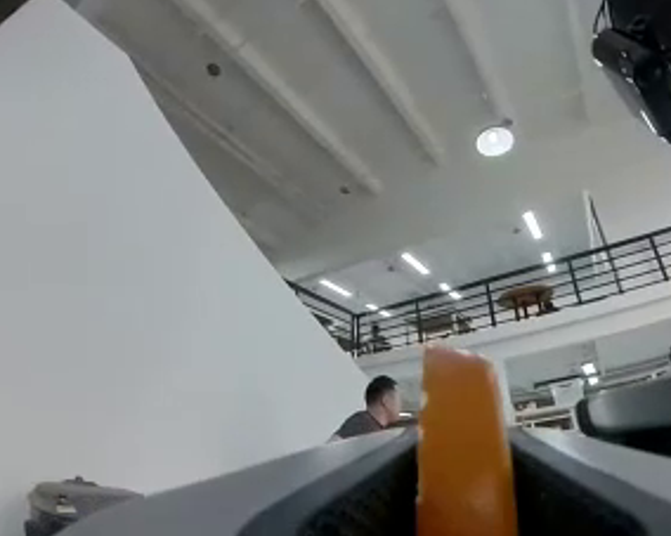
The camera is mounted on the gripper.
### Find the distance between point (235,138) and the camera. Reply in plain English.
I'd estimate 6.47 meters.

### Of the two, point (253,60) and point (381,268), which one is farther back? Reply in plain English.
Looks like point (381,268).

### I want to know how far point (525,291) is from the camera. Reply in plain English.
Maybe 4.95 meters.

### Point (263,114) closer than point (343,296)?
yes

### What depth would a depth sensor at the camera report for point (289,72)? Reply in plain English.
5.25 meters from the camera.

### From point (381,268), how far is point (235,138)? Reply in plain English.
approx 4.46 meters

